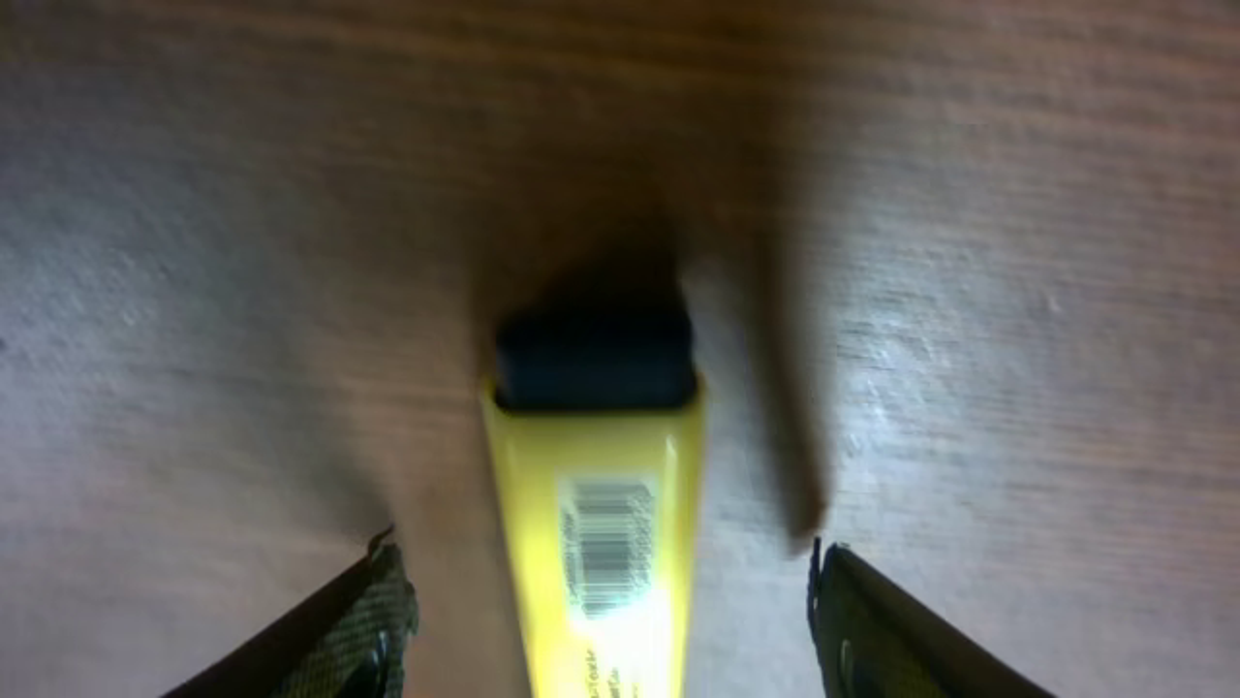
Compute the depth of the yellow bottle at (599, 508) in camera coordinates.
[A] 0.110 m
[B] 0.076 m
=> B
